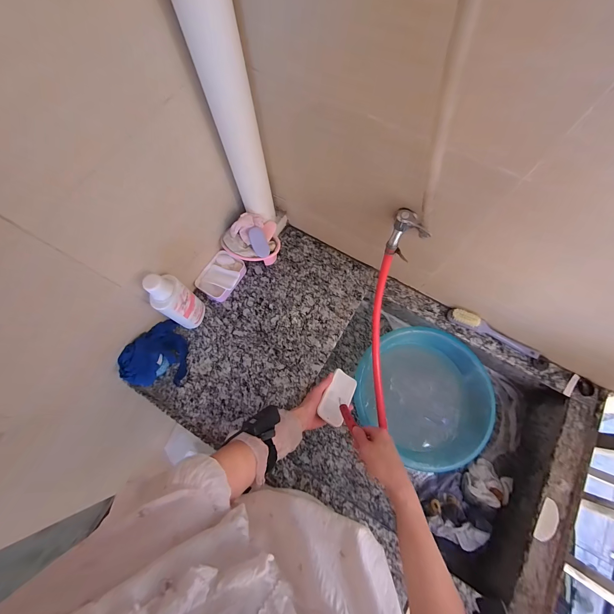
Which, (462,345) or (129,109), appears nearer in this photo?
(129,109)

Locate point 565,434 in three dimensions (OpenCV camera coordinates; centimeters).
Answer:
(61.0, 30.2, 65.0)

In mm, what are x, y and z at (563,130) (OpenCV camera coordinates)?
(285, -196, 305)

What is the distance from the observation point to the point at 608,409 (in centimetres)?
68.5

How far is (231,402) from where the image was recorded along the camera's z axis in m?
0.666

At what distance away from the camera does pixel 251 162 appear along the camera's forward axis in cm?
56.6

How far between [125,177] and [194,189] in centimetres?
14.7

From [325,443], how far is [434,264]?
564 millimetres

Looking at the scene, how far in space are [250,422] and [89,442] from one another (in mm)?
546

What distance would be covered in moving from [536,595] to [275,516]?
580 millimetres

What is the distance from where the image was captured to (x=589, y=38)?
247 mm

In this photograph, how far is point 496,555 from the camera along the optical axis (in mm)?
669

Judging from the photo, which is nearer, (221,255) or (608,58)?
(608,58)

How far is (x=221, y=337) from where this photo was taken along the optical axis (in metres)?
0.719

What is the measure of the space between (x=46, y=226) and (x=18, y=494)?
1.936 feet

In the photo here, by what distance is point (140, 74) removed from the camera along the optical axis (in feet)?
1.279

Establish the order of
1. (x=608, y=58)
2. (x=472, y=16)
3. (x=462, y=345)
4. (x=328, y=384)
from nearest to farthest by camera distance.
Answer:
1. (x=472, y=16)
2. (x=608, y=58)
3. (x=328, y=384)
4. (x=462, y=345)

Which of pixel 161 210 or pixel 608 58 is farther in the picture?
pixel 161 210

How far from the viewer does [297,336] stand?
0.717 metres

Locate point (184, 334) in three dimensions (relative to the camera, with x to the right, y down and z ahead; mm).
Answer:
(-321, 72, 719)

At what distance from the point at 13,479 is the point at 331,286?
2.584ft

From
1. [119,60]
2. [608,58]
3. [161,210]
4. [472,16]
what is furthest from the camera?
[161,210]

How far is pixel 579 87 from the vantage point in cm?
27.4
